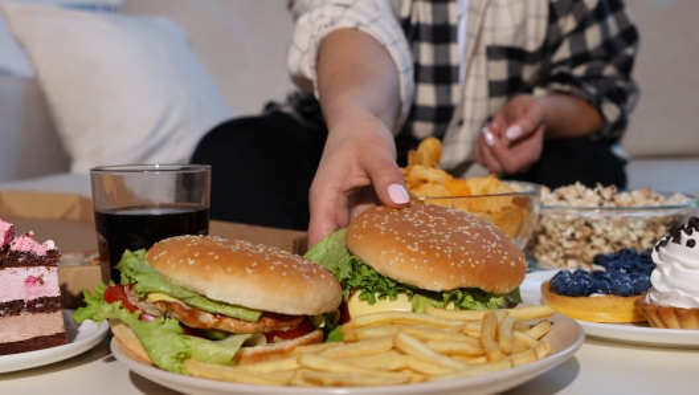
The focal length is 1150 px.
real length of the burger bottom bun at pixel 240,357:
11.1 centimeters
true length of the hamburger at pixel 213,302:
14.6 centimeters
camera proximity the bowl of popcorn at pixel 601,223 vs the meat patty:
The meat patty
